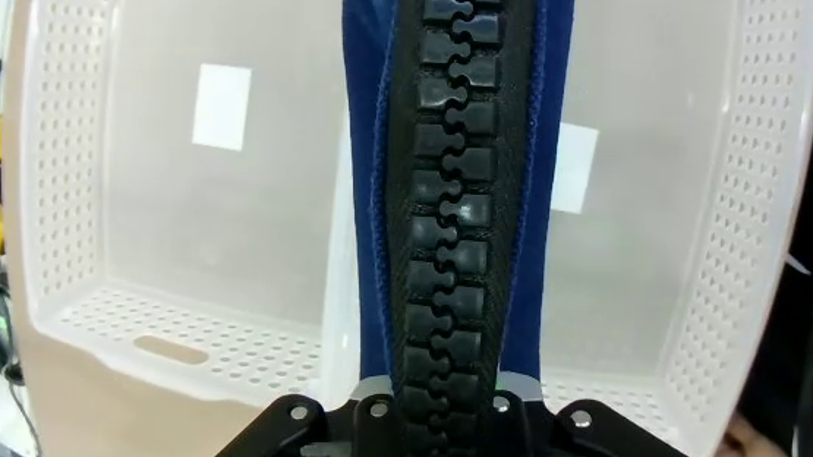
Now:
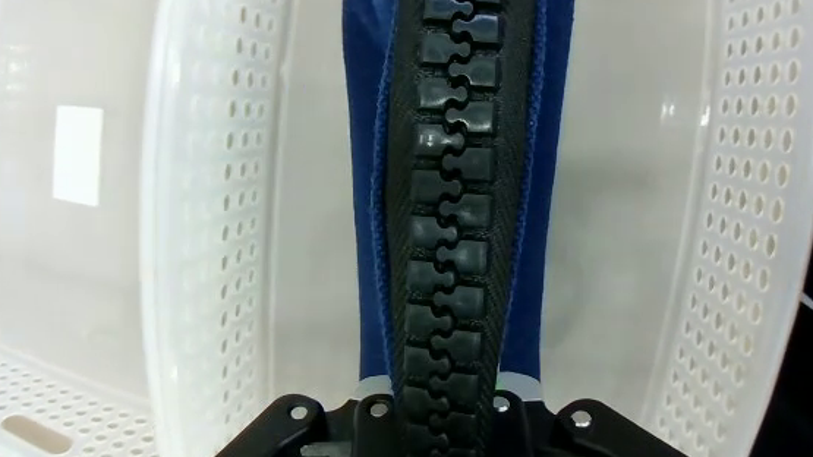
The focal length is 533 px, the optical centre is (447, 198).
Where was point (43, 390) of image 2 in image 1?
[164, 314]
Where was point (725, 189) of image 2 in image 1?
[738, 156]
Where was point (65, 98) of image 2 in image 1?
[209, 59]
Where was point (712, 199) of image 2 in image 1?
[728, 163]
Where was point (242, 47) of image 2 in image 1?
hidden
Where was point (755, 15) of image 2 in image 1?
[766, 37]
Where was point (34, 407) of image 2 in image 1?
[160, 329]
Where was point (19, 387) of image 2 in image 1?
[140, 313]
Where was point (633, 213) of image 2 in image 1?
[672, 170]
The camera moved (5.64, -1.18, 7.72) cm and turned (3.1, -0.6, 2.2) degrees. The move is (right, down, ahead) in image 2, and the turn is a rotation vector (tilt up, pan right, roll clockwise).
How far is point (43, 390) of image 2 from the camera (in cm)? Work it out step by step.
In image 1: (164, 314)
Lens distortion: too large to triangulate
Depth by eye ~ 23.3 cm
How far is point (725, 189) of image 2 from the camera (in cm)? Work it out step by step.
In image 1: (738, 156)
Lens distortion: too large to triangulate
Depth by eye ~ 18.6 cm
